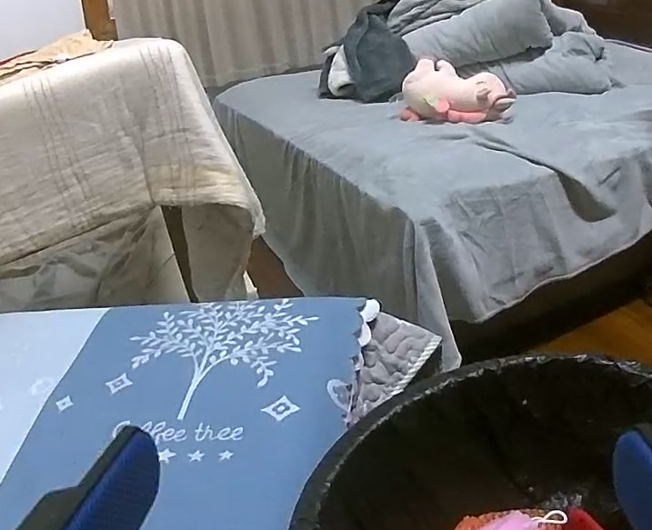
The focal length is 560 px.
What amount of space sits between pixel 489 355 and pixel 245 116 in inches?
48.49

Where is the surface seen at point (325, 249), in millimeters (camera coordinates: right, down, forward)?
(-3, -41, 1478)

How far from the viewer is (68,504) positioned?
86 millimetres

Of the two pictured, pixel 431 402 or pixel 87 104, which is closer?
pixel 431 402

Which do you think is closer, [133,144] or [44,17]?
[133,144]

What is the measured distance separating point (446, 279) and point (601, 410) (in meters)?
0.601

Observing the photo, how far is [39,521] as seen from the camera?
0.081m

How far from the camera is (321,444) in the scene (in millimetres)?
441

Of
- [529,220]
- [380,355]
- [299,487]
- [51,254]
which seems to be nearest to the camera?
[299,487]

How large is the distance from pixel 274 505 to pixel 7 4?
2806 millimetres

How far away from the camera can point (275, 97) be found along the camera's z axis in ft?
6.678

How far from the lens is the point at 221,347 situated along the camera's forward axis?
576mm

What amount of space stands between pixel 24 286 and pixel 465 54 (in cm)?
184.4

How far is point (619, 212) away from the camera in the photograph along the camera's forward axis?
1.158 m

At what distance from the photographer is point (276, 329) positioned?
0.587 meters

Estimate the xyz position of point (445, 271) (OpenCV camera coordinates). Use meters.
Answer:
(0.217, 0.011, 1.004)

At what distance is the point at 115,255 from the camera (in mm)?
2065

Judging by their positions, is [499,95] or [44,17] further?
[44,17]

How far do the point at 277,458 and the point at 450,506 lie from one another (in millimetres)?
153

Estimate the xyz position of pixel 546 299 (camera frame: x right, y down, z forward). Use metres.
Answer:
(0.490, 0.076, 1.177)

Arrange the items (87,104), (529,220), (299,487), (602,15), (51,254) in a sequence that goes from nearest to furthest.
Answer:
(299,487) < (87,104) < (529,220) < (51,254) < (602,15)

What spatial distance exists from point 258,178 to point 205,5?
1248 millimetres

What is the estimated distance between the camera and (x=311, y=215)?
1502 millimetres
